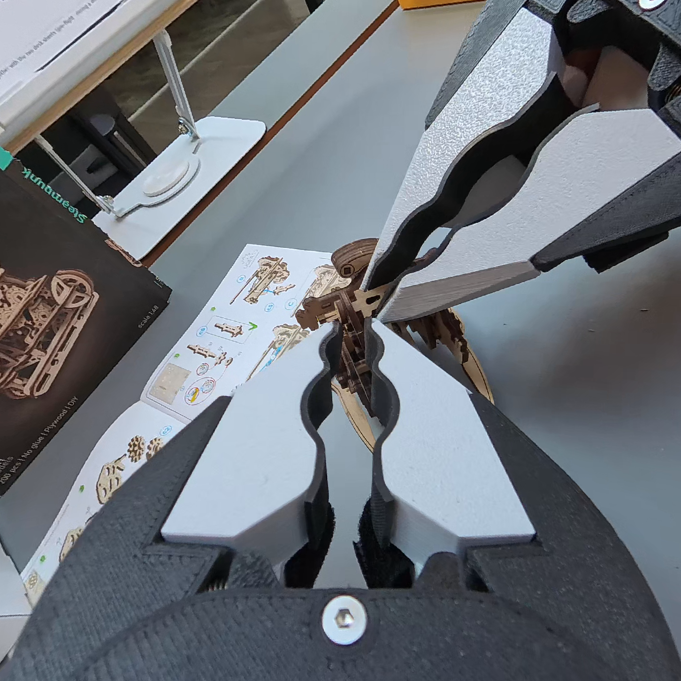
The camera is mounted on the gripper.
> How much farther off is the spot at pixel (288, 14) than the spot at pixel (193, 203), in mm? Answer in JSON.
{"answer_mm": 2862}
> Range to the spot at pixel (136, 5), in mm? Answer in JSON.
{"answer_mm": 306}
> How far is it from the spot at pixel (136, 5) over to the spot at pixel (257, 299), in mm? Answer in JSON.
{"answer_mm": 240}
